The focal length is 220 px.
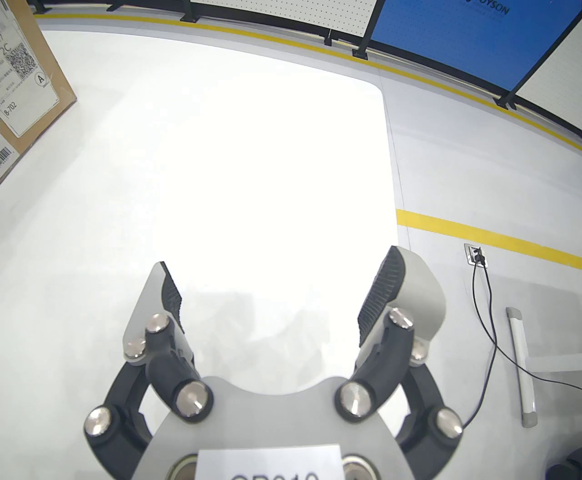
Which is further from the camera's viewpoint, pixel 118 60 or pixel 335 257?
pixel 118 60

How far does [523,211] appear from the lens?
137.7cm

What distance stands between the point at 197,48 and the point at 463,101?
252.7 cm

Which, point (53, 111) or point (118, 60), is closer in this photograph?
point (53, 111)

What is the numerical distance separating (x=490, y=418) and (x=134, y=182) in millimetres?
1289

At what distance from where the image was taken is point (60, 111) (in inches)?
9.90

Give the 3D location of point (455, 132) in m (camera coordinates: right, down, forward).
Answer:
(1.324, -0.849, 1.614)

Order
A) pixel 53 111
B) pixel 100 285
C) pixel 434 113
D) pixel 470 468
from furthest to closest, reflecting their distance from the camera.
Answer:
pixel 434 113, pixel 470 468, pixel 53 111, pixel 100 285

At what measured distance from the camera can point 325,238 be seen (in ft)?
0.772

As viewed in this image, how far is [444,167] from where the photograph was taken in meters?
1.397

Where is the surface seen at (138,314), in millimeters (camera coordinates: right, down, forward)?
(-59, 29, 87)

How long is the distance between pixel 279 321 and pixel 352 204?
0.157m

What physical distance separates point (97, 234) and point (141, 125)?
15.7cm

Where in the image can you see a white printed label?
[27, 87]

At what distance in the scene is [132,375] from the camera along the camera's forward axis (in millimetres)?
75

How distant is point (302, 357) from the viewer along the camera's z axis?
7.15 inches

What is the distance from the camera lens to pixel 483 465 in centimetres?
66.1

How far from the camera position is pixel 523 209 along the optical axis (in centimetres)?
138.4
